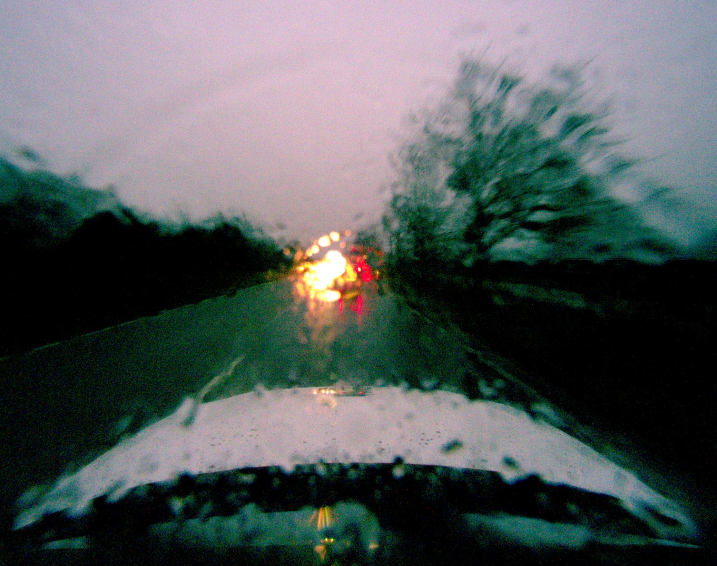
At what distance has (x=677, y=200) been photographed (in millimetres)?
9704

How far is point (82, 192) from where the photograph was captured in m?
13.1

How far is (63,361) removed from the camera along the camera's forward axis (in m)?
5.12

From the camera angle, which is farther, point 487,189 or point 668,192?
point 487,189

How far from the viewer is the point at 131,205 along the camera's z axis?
15721mm

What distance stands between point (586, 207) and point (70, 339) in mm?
13230

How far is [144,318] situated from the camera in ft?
29.9

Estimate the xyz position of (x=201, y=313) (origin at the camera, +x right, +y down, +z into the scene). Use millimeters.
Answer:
(-4762, 902, 9931)

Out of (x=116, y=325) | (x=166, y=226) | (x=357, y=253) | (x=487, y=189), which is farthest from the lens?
(x=357, y=253)

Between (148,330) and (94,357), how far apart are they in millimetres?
2109

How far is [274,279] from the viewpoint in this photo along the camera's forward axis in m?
28.8

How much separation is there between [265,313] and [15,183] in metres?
9.99

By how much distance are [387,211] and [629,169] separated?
2818 cm

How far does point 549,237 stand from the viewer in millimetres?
10851

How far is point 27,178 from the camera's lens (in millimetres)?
10795

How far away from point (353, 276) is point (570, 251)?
35.6 ft

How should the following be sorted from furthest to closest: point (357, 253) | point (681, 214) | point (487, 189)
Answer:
point (357, 253) → point (487, 189) → point (681, 214)

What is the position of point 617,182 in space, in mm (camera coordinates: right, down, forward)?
(8812, -3422, 11728)

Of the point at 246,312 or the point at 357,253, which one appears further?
the point at 357,253

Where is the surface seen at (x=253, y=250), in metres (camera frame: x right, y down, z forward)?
(-11.93, -3.65, 36.79)

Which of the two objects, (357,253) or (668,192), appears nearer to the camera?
(668,192)

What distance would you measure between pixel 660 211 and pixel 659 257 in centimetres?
427

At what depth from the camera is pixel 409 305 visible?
37.7ft
